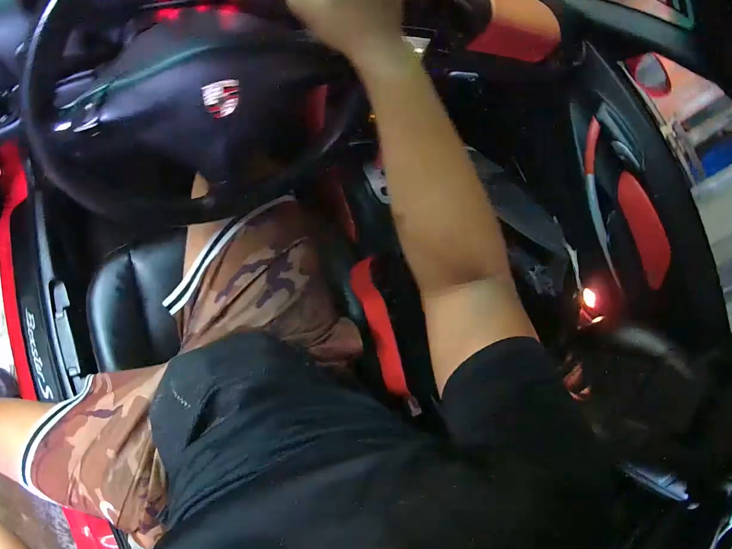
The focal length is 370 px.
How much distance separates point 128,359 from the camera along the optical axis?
0.49m

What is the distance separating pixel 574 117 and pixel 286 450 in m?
1.11

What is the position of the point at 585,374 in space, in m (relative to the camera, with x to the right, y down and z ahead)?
(0.503, 0.220, 0.698)

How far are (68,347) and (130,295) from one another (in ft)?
0.63

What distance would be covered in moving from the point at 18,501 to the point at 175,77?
3.973ft

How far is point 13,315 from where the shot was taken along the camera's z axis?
1.647 ft

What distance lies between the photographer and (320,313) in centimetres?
54.8

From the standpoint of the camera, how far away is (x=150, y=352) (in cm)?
51.5

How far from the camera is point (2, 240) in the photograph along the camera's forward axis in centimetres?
53.1

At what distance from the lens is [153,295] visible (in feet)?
1.72

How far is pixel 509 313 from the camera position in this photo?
0.982ft

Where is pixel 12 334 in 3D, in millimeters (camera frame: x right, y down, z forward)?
(-734, 140, 499)

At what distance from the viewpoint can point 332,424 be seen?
32.7cm

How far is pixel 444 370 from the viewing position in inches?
12.47

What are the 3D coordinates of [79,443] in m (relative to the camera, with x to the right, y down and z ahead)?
(-0.361, 0.231, 0.334)
